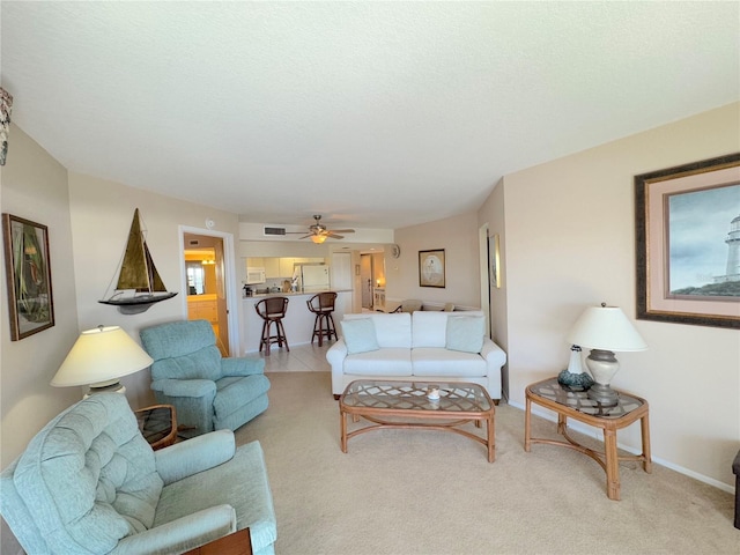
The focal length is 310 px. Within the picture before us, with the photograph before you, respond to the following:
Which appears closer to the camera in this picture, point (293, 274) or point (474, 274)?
point (474, 274)

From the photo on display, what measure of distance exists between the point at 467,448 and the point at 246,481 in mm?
1706

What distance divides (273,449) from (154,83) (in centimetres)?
252

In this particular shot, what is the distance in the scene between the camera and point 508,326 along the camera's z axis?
10.4 feet

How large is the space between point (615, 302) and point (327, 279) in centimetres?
643

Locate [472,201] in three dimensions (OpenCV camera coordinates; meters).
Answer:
(1.40, -1.04, 4.31)

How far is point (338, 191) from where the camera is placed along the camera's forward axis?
352 centimetres

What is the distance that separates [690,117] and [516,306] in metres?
1.79

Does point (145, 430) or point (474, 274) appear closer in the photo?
point (145, 430)

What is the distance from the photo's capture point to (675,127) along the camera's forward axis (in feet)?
6.62

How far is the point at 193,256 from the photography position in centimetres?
764

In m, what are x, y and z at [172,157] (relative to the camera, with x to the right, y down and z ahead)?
(-1.47, -0.89, 2.35)

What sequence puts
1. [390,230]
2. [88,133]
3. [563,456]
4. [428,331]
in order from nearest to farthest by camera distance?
[88,133] → [563,456] → [428,331] → [390,230]

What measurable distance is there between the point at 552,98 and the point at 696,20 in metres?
0.56

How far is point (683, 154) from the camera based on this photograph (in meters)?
1.99

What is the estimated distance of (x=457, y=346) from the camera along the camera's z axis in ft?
11.6

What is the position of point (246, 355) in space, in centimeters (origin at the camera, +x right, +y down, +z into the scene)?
(-212, 134, 541)

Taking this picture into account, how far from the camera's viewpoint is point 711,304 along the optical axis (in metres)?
1.92

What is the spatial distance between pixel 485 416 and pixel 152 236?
11.8 feet

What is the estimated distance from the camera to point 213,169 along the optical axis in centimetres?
265

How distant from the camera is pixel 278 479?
216 centimetres

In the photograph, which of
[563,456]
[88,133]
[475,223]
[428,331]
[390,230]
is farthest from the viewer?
[390,230]

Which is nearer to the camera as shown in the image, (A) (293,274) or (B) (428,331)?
(B) (428,331)
